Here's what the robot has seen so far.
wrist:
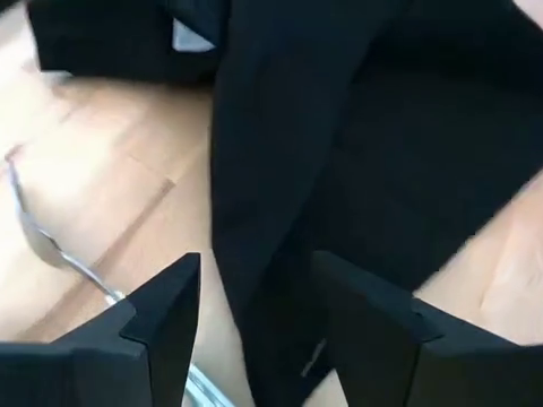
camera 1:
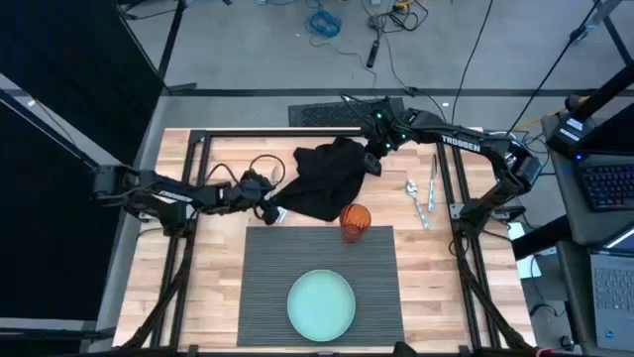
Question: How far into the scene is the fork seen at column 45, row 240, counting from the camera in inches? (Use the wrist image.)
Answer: 6.3 in.

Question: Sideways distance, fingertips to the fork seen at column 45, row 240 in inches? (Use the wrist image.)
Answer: Left 3.5 in.

